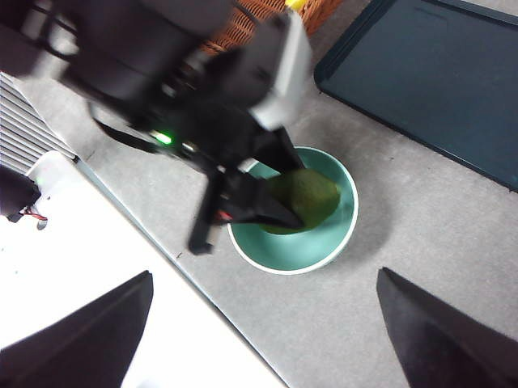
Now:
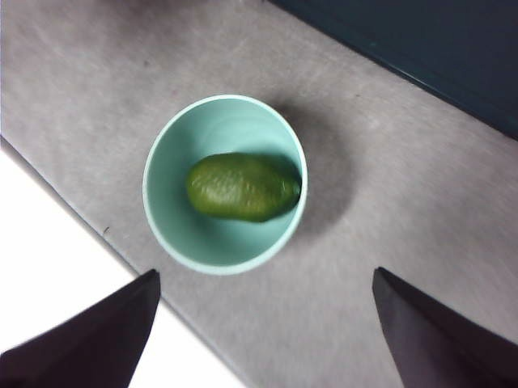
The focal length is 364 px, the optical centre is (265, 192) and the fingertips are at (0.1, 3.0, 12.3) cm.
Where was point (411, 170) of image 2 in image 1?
[436, 213]
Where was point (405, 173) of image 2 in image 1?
[431, 215]
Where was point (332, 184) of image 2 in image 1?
[372, 223]
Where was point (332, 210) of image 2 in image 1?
[372, 243]
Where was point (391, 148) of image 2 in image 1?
[419, 196]
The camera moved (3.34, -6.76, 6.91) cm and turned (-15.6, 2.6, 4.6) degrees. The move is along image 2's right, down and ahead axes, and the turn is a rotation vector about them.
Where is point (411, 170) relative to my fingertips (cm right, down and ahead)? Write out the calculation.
In image 1: (436, 213)
Lens distortion: small
Without the rotation = (436, 213) rotated by (15.6, -2.6, -4.6) degrees = (418, 100)
Shift in y = 100 - 170 = -70 px
Pixels from centre = 100 - 192 = -92 px
Depth = (focal length · move down - pixels from centre · move ahead) / shift = (364 · (-6.76) - (-92) · 6.91) / (-70) = (-2460.64 - (-635.72)) / (-70) = -1824.92 / (-70) = 26.1 cm
Right of the camera = (x - centre x) · depth / focal length = (411 - 265) · 26.1 / 364 = 10.5 cm
Down from the camera = (y - centre y) · depth / focal length = (170 - 192) · 26.1 / 364 = -1.6 cm
From the fingertips = (right, down, depth) - fingertips = (10.5, -1.6, 26.1) - (0.1, 3.0, 12.3) = (10.4, -4.6, 13.8) cm
Between the fingers? no
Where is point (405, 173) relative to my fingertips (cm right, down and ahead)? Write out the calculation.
In image 1: (431, 215)
Lens distortion: small
Without the rotation = (431, 215) rotated by (15.6, -2.6, -4.6) degrees = (413, 102)
Shift in y = 102 - 173 = -71 px
Pixels from centre = 102 - 192 = -90 px
Depth = (focal length · move down - pixels from centre · move ahead) / shift = (364 · (-6.76) - (-90) · 6.91) / (-71) = (-2460.64 - (-621.9)) / (-71) = -1838.74 / (-71) = 25.9 cm
Right of the camera = (x - centre x) · depth / focal length = (405 - 265) · 25.9 / 364 = 10.0 cm
Down from the camera = (y - centre y) · depth / focal length = (173 - 192) · 25.9 / 364 = -1.4 cm
From the fingertips = (right, down, depth) - fingertips = (10.0, -1.4, 25.9) - (0.1, 3.0, 12.3) = (9.9, -4.4, 13.6) cm
Between the fingers? no
